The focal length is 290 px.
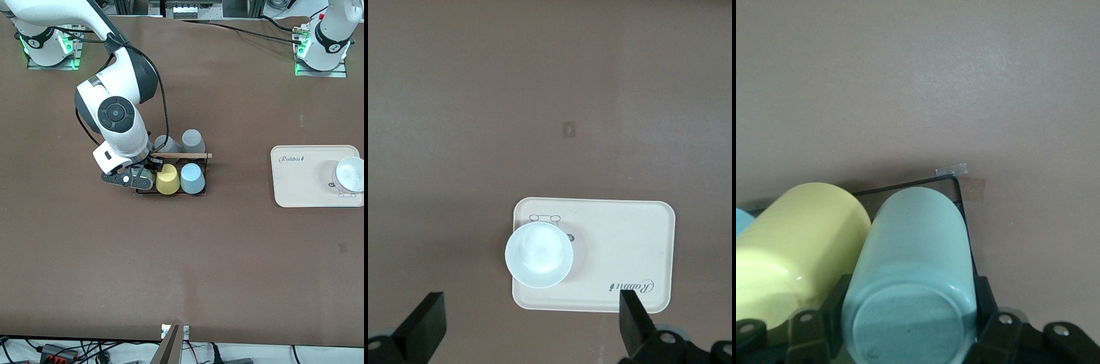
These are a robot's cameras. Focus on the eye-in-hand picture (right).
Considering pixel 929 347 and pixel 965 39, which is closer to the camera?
pixel 929 347

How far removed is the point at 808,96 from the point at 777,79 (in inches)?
1.25

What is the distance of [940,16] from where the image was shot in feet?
0.852

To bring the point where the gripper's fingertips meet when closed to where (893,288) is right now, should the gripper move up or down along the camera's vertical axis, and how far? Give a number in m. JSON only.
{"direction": "up", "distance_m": 0.020}

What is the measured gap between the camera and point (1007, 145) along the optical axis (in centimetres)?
27.8

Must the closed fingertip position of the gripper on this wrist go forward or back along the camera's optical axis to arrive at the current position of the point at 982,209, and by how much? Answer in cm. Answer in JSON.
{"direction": "forward", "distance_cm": 12.7}

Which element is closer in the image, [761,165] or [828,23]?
[828,23]

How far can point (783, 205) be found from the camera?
0.176 meters

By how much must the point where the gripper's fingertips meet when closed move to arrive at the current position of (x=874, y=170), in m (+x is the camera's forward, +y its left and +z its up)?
(0.125, 0.041, 0.071)

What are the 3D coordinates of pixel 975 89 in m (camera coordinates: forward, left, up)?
(0.270, -0.053, 0.086)

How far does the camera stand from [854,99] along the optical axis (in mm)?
277

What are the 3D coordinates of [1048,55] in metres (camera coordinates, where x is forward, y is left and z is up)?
(0.260, -0.119, 0.116)

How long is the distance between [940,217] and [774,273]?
0.272 ft

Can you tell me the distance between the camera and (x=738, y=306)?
138 mm

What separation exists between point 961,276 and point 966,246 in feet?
0.119

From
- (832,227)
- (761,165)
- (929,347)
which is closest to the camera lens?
(929,347)

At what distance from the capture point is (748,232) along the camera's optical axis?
0.151 metres

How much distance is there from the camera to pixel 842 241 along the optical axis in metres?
0.170

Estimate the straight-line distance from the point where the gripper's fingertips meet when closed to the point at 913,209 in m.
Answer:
0.045

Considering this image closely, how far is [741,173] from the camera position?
0.297m

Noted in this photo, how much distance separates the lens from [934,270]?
4.46 inches

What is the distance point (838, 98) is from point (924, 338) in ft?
0.748

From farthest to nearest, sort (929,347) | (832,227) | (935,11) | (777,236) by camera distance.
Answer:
(935,11), (832,227), (777,236), (929,347)

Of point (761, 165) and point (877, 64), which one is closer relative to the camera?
point (877, 64)

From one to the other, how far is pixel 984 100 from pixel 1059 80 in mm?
72

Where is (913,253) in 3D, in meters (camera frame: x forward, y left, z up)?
(0.122, 0.002, -0.029)

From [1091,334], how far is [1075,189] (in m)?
0.169
